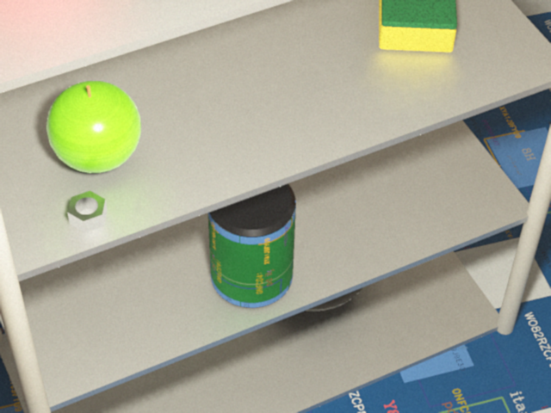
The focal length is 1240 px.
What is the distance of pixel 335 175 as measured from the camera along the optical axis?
47.07 inches

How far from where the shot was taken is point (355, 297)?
1.33 metres

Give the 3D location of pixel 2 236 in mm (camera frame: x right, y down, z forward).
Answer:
(-185, 20, 836)

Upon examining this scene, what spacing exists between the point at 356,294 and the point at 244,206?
1.115ft

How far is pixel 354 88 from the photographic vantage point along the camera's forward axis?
1010 millimetres

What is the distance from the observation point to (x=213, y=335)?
1076 millimetres

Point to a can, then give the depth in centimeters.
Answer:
(253,248), 102.3 centimeters

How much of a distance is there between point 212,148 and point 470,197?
32.0 cm

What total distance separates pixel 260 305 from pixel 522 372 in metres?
0.34

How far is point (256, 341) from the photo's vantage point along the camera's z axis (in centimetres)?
129.3

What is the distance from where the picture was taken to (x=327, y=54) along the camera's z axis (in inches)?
40.74

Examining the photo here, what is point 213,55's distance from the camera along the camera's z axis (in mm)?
1032

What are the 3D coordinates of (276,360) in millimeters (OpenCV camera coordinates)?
(1, 159, 1279)

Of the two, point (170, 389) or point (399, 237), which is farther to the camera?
point (170, 389)

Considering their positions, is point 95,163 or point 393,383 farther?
point 393,383

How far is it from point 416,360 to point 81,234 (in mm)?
490

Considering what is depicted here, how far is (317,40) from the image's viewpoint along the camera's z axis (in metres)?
1.04

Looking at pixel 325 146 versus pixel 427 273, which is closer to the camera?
pixel 325 146
